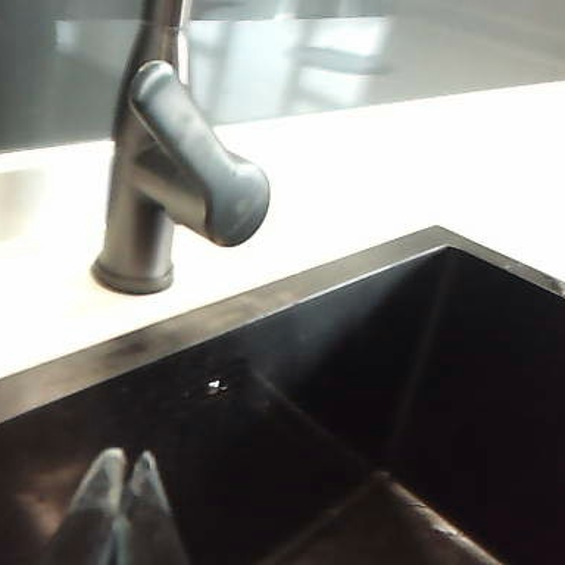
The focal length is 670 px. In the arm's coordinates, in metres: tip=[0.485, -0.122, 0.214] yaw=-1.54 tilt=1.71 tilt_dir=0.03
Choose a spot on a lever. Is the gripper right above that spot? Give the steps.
Lever: pixel (196, 161)
Spot straight below the gripper: below the image
Error right in the image: about 0.010 m
Error up in the image: about 0.195 m
Image right, in the arm's axes = (cos(yaw), sin(yaw)) = (cos(-1.54), sin(-1.54)) = (0.031, -1.000)
Image up, in the arm's axes = (-sin(yaw), cos(yaw)) = (1.000, 0.031)
Move = error right * image right + error up * image up = 0.010 * (0.031, -1.000) + 0.195 * (1.000, 0.031) = (0.195, -0.004) m
New position = tip + move = (0.485, -0.122) + (0.195, -0.004) = (0.680, -0.126) m
Length of the move = sqrt(0.195^2 + (-0.004)^2) = 0.195 m
Lined up (within 0.02 m)? 0.195 >= 0.02, so no
